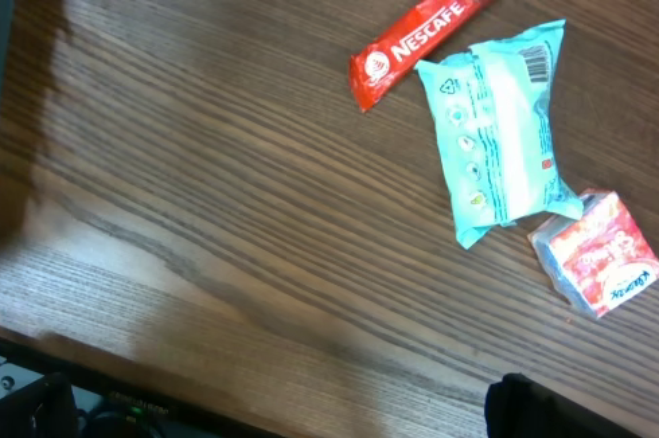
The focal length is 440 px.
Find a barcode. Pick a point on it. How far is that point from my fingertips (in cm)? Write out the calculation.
Where the fingertips would meet: at (283, 396), depth ≈ 9.5 cm
Barcode: at (535, 55), depth ≈ 24.5 cm
Forward = object depth - fingertip depth = 24.5 - 9.5 = 15.0 cm
Right of the fingertips ≈ 14.1 cm
Down from the fingertips ≈ -13.9 cm
Distance = sqrt(forward^2 + right^2 + down^2) = sqrt(15.0^2 + 14.1^2 + (-13.9)^2) = 24.8 cm
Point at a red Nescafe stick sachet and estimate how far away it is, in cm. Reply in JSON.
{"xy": [389, 58], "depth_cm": 26.7}
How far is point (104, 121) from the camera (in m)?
0.29
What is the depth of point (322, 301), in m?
0.32
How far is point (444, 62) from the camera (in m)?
0.26
